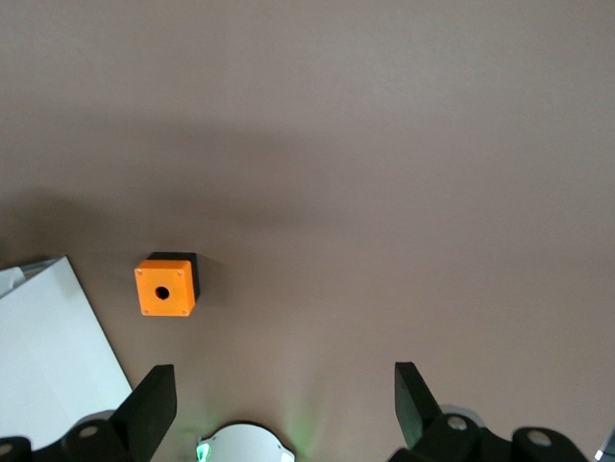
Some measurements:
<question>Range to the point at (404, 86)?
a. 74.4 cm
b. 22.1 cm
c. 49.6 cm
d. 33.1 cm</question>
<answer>c. 49.6 cm</answer>
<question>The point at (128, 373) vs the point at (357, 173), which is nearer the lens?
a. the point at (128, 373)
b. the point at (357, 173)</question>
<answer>b. the point at (357, 173)</answer>
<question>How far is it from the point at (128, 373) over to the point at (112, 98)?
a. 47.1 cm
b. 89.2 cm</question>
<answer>a. 47.1 cm</answer>
